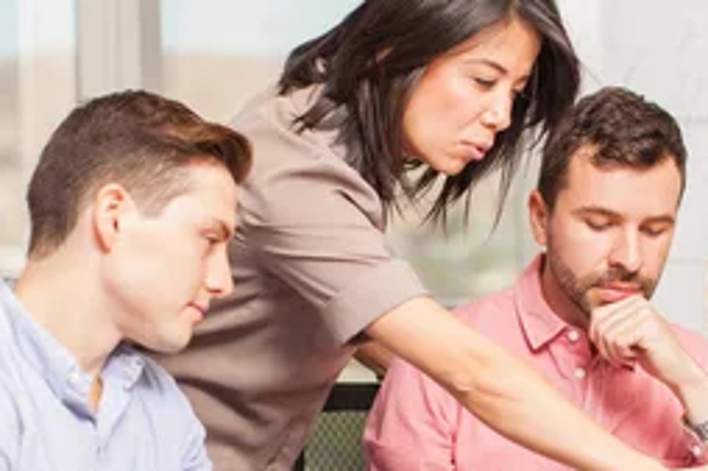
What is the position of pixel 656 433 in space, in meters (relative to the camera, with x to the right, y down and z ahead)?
(0.38, 0.25, 2.60)

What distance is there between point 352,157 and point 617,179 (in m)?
0.41

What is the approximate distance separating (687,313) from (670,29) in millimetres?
596

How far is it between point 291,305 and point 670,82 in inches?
81.4

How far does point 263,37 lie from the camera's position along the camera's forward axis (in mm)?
4137

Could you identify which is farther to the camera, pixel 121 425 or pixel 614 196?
pixel 614 196

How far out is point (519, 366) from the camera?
218 cm

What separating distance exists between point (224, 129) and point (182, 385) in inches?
20.5

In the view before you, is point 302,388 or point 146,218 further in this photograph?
point 302,388

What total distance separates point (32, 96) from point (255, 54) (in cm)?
51

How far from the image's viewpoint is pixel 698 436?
2478 mm

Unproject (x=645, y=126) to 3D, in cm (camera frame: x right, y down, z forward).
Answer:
(37, -14, 262)

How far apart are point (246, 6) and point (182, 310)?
2.30 metres

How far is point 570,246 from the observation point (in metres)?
2.65

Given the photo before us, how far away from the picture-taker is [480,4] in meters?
2.33

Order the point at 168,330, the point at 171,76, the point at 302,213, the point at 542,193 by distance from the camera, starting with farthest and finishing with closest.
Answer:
the point at 171,76
the point at 542,193
the point at 302,213
the point at 168,330

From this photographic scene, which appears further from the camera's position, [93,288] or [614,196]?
[614,196]

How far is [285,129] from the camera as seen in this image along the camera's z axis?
2322 mm

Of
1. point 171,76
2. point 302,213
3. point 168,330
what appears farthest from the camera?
point 171,76

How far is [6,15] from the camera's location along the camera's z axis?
12.4 ft

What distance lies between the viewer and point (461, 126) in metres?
2.36

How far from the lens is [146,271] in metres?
1.87

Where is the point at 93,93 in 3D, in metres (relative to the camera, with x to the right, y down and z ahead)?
(-0.49, -0.26, 3.89)
